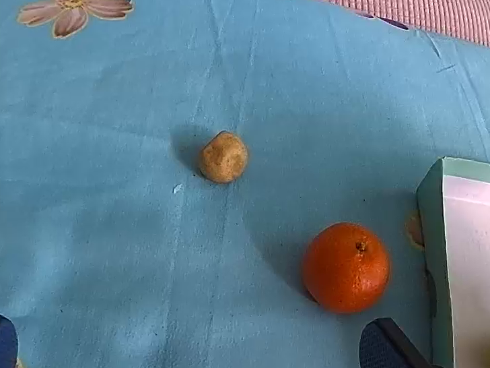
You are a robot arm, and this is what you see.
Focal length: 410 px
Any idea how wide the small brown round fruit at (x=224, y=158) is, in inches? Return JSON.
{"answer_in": 1.0}
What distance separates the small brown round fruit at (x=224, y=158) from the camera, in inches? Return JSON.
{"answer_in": 7.7}
